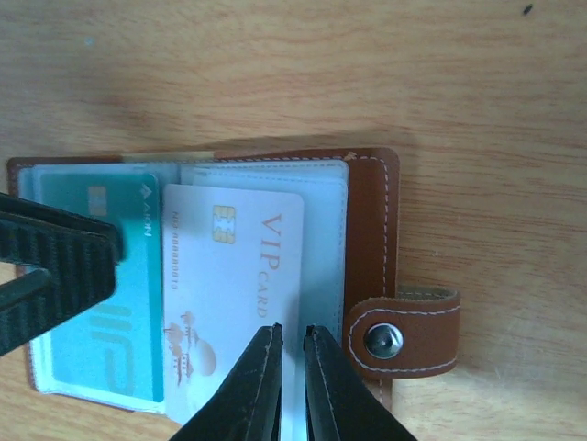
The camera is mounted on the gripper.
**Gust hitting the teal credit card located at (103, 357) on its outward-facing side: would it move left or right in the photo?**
Right

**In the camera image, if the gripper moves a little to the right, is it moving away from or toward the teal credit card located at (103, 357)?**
Away from

